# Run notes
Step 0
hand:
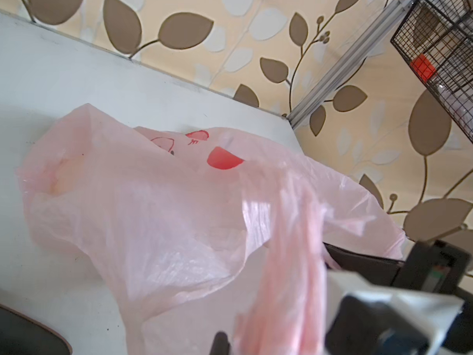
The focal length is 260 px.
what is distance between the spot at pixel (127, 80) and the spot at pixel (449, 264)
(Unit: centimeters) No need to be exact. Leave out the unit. 53
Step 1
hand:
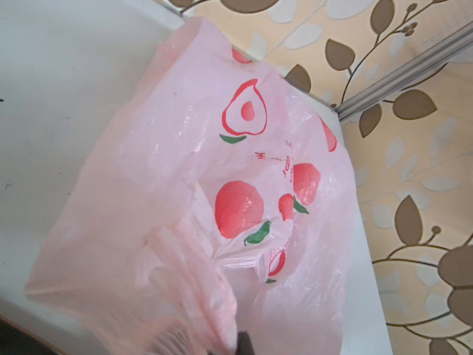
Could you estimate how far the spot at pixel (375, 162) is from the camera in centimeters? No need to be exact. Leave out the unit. 71
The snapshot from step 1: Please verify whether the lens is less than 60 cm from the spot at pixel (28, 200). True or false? true
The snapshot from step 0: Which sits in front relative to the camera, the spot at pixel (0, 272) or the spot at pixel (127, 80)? spot at pixel (0, 272)
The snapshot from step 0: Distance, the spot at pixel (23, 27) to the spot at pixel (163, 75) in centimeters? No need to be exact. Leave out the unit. 23
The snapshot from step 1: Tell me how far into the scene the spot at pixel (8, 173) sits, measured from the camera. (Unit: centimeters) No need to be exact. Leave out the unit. 23
